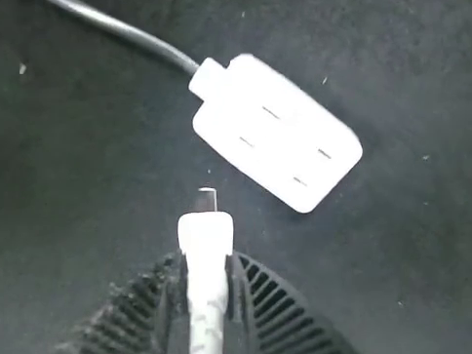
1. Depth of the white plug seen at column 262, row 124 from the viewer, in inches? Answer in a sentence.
The white plug seen at column 262, row 124 appears at a camera distance of 5.3 inches.
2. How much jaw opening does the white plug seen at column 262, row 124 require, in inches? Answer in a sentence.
Edge to edge, the white plug seen at column 262, row 124 spans 1.3 inches.
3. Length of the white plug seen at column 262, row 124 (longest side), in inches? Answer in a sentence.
Lengthwise, the white plug seen at column 262, row 124 comes in at around 2.2 inches.
